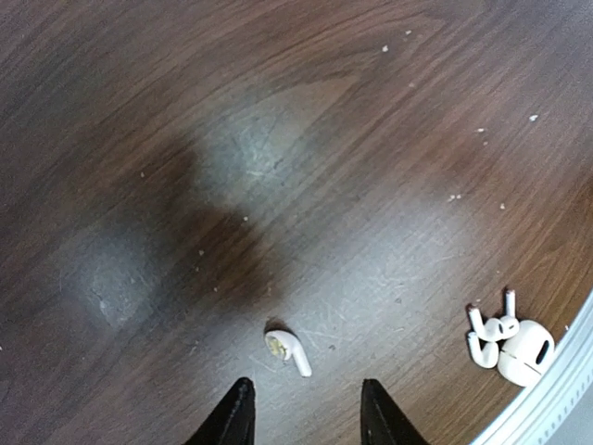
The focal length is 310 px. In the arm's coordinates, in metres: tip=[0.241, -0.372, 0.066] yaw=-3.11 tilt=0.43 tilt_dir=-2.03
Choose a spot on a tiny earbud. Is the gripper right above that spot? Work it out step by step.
Tiny earbud: pixel (283, 343)
Where the gripper would land: (284, 338)
Offset right in the image ~ -0.001 m
Offset up in the image ~ -0.003 m
Image right, in the arm's axes = (cos(yaw), sin(yaw)) = (cos(-3.11), sin(-3.11)) = (-1.000, -0.032)
Image up, in the arm's axes = (-sin(yaw), cos(yaw)) = (0.032, -1.000)
Move = offset right * image right + offset up * image up = -0.001 * (-1.000, -0.032) + (-0.003) * (0.032, -1.000) = (0.001, 0.003) m
Target = tip + move = (0.241, -0.372) + (0.001, 0.003) = (0.242, -0.369) m
Length of the move = sqrt(0.001**2 + 0.003**2) = 0.003 m
Lined up (within 0.02 m)? 0.003 < 0.02, so yes
